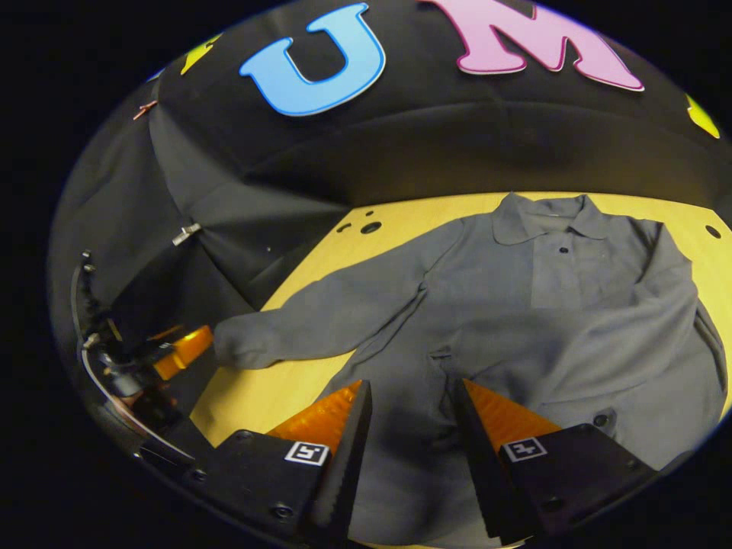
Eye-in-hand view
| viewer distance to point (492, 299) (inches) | 10.9 |
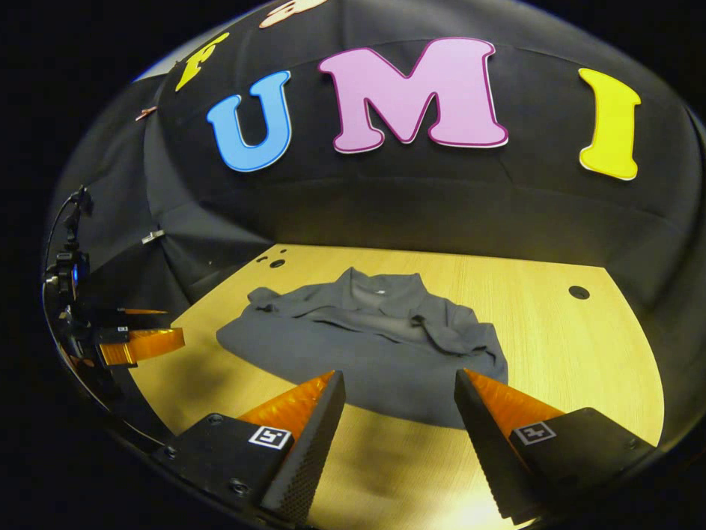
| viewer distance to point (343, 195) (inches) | 22.7 |
